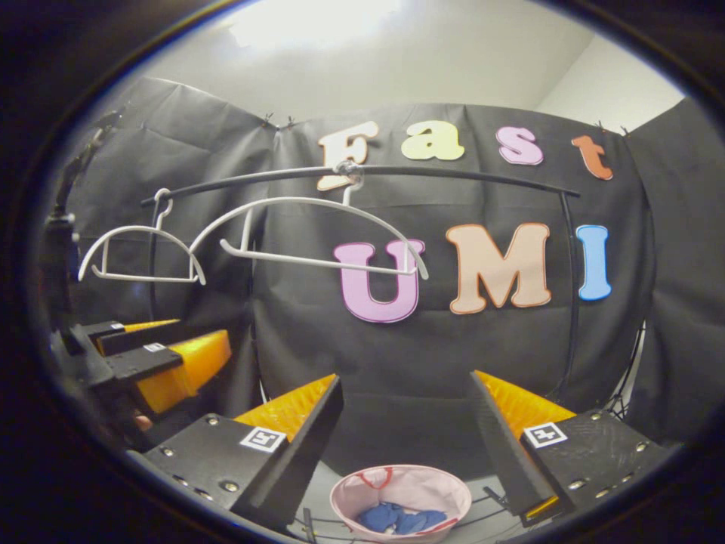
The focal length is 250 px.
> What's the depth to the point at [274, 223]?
88.8 centimetres.
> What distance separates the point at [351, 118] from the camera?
88.3 centimetres.
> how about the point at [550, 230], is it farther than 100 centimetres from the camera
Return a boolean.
False
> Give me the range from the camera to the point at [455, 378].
66.5 centimetres.
